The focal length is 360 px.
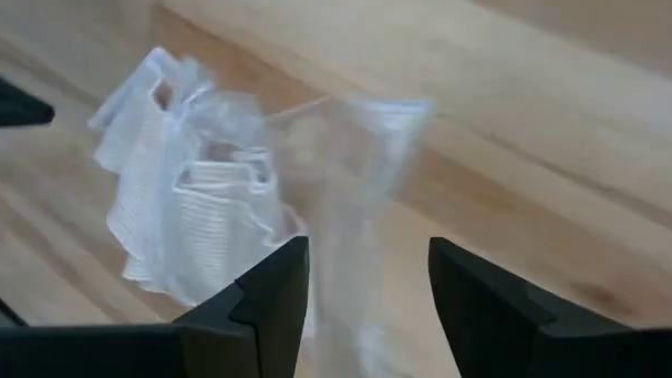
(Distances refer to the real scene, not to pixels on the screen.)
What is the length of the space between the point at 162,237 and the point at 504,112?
0.611ft

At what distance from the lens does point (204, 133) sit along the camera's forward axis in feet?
0.627

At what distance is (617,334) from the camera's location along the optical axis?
0.141 ft

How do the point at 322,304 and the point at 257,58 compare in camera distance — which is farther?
the point at 322,304

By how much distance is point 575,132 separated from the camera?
13.3 centimetres

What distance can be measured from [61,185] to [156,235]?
0.441 feet

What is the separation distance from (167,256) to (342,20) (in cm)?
15.8

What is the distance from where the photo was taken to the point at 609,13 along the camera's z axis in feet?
0.397

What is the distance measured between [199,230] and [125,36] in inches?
4.90

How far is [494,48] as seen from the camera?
0.137 m

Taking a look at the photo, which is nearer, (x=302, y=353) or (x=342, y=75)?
(x=342, y=75)

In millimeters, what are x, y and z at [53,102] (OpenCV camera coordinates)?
(-202, -62, 252)

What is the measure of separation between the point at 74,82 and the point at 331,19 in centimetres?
19.1

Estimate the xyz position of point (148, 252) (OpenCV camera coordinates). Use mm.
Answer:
(-110, 37, 208)

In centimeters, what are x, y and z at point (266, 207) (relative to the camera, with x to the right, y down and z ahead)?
(-3.7, 1.0, 18.8)

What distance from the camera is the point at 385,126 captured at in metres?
0.160

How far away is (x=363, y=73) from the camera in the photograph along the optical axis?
159 mm

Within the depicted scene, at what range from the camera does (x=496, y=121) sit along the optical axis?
143 mm

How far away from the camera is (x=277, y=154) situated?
188mm

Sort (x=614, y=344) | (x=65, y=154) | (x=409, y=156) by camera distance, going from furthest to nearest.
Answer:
(x=65, y=154), (x=409, y=156), (x=614, y=344)

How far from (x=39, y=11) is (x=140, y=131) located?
122 millimetres

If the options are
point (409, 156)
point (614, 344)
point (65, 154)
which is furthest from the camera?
point (65, 154)

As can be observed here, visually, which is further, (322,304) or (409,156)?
(322,304)
